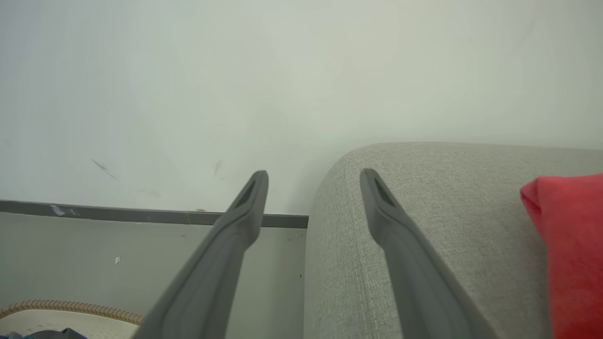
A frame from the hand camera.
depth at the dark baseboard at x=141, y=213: 58 cm
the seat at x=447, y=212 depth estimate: 19 cm
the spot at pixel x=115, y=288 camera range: 46 cm
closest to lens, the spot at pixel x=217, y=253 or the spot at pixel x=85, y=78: the spot at pixel x=217, y=253
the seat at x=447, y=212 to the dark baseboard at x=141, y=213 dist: 67 cm
